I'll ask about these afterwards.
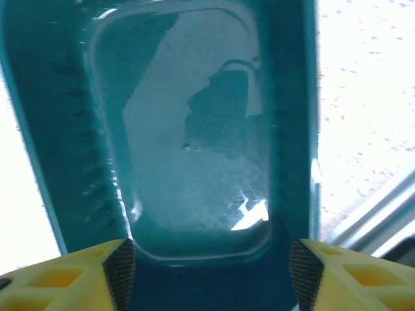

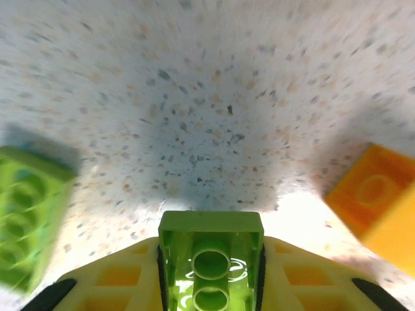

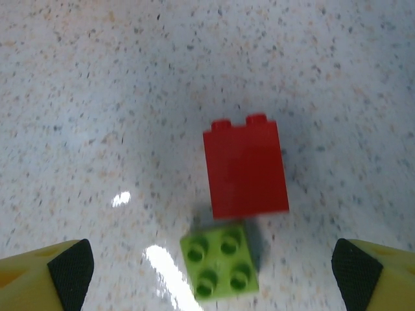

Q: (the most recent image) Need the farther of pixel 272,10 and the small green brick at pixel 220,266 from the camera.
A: Looks like pixel 272,10.
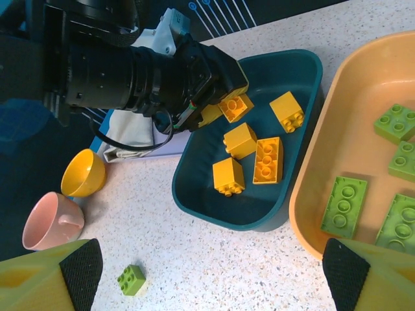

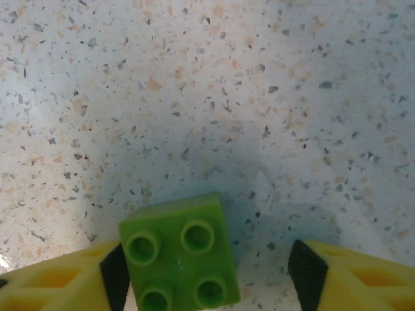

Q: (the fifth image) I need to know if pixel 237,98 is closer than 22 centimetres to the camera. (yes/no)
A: Yes
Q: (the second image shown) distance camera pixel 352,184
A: 10.0 centimetres or so.
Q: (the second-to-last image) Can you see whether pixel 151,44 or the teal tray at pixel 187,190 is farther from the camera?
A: The teal tray at pixel 187,190 is further.
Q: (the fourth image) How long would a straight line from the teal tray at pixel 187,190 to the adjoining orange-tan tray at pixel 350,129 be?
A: I get 22.3 centimetres.
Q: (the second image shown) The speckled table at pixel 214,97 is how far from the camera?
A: The camera is 10.1 centimetres from the speckled table at pixel 214,97.
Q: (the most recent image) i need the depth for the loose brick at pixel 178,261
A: Estimated at 7.4 centimetres.
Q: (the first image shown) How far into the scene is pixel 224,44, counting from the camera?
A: About 18.4 centimetres from the camera.
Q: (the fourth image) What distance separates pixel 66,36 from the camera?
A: 16.5 centimetres from the camera.
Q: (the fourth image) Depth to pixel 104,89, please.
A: That's 19.4 centimetres.
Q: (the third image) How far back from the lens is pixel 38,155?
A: Somewhere near 16.2 centimetres.
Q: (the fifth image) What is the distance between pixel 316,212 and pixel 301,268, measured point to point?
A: Just about 2.1 centimetres.
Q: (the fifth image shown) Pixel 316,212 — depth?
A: About 9.2 centimetres.
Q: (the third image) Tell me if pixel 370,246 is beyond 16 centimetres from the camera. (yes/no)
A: No
